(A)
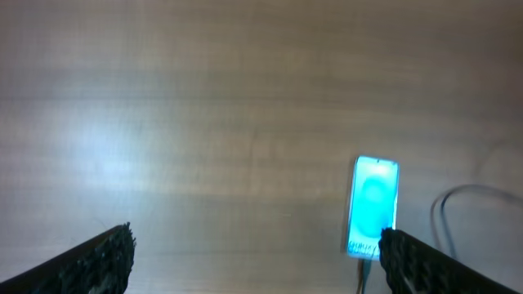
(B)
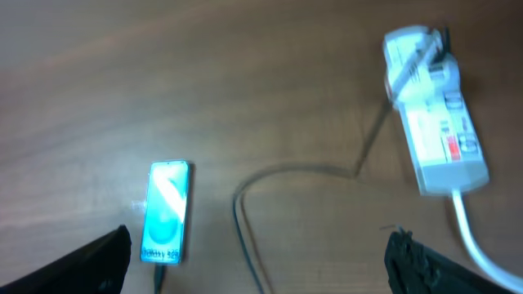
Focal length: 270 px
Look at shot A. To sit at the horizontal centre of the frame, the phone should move left.
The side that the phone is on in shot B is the left.
